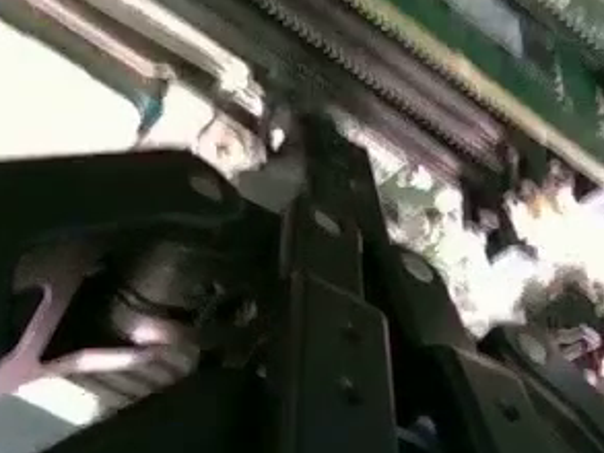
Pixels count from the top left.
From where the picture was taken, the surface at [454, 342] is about 113 millimetres away.
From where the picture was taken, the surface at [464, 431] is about 90 millimetres away.
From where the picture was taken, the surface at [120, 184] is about 107 millimetres away.
